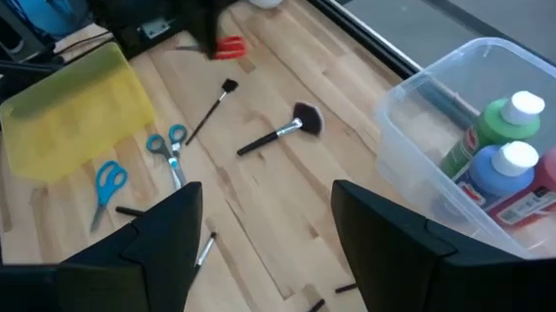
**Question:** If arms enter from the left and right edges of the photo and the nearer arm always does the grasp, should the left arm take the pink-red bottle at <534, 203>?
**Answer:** No.

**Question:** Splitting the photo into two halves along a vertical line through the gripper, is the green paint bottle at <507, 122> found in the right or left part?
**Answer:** Right.

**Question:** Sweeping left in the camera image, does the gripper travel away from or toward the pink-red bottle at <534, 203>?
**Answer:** Away from.

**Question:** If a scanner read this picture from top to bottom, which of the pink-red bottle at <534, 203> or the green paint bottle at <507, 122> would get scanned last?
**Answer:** The pink-red bottle.

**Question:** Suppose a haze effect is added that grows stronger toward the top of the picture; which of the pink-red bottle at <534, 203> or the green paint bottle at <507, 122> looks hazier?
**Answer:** The green paint bottle.

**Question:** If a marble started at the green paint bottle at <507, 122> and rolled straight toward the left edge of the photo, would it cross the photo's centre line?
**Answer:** Yes.

